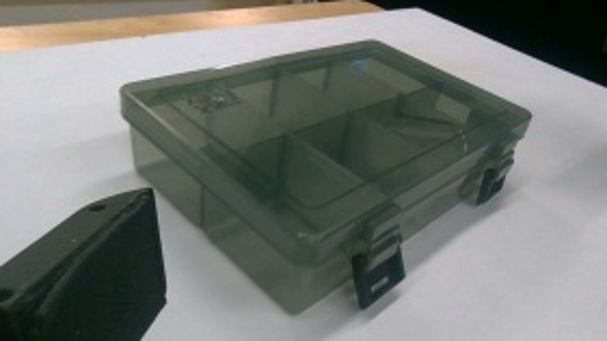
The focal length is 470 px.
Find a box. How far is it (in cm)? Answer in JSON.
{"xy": [316, 147], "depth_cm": 21.7}
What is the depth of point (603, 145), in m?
0.391
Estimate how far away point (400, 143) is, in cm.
23.4
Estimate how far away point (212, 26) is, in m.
0.498
